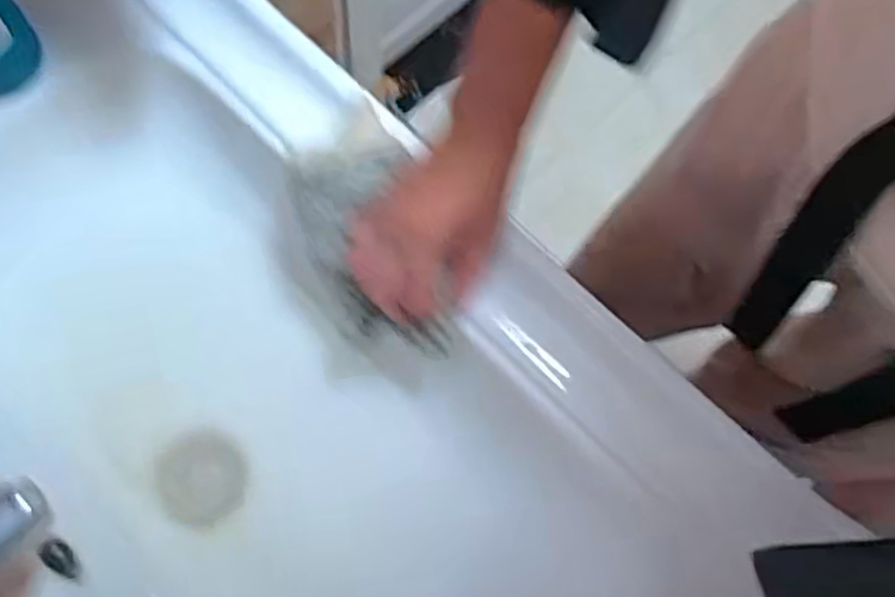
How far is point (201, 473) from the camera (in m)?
0.575
